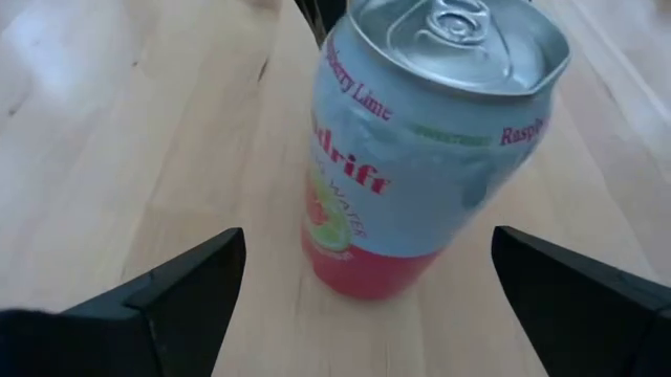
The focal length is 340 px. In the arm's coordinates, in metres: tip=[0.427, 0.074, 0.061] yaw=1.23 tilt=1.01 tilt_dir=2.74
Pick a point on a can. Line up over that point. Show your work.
Can: pixel (420, 147)
Spot straight below the gripper: (345, 302)
Error right in the picture ≈ 0.008 m
Error up in the picture ≈ 0.008 m
Picture right, in the arm's axes = (cos(yaw), sin(yaw)) = (cos(1.23), sin(1.23)) = (0.334, 0.942)
Picture up, in the arm's axes = (-sin(yaw), cos(yaw)) = (-0.942, 0.334)
Move = error right * picture right + error up * picture up = 0.008 * (0.334, 0.942) + 0.008 * (-0.942, 0.334) = (-0.005, 0.010) m
Goal = tip + move = (0.427, 0.074) + (-0.005, 0.010) = (0.422, 0.084) m
Distance to move = sqrt((-0.005)^2 + 0.010^2) = 0.011 m
Already lined up (within 0.02 m)? 0.011 < 0.02, so yes
